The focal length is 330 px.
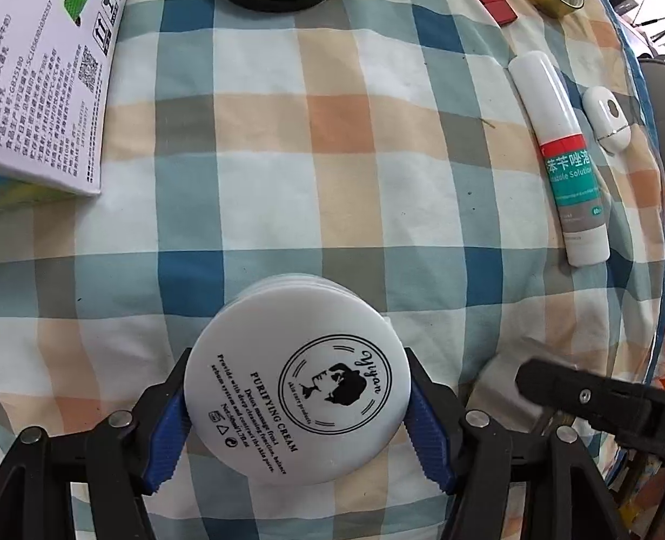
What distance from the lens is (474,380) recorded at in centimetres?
16.7

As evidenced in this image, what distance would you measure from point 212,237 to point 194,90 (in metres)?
0.070

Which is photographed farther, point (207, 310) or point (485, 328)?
point (485, 328)

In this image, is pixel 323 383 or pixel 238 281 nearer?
pixel 323 383

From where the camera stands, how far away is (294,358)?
0.280ft

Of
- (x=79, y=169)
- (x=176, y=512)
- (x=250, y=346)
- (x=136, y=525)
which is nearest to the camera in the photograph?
(x=136, y=525)

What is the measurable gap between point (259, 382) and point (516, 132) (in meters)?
0.191

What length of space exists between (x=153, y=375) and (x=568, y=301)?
0.245 meters

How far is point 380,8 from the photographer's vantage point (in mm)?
140

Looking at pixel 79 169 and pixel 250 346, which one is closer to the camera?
pixel 250 346

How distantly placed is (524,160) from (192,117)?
18.2 cm

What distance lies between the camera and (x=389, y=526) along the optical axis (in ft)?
0.518

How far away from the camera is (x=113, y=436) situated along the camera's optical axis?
0.061m

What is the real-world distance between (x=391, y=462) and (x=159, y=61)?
0.777 ft

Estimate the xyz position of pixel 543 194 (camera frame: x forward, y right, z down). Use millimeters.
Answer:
(175, 134, -46)

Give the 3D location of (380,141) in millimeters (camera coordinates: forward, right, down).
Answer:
(143, 23, -59)

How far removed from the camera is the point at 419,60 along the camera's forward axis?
147 millimetres

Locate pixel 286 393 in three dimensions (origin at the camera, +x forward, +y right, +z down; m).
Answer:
(0.086, -0.012, 0.034)

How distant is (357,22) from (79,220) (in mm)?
171

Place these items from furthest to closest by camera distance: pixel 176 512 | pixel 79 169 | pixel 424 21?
pixel 424 21, pixel 176 512, pixel 79 169

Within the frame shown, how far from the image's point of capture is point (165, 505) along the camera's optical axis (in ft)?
0.414

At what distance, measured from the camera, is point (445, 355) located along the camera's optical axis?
158mm

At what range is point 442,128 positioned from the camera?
150mm
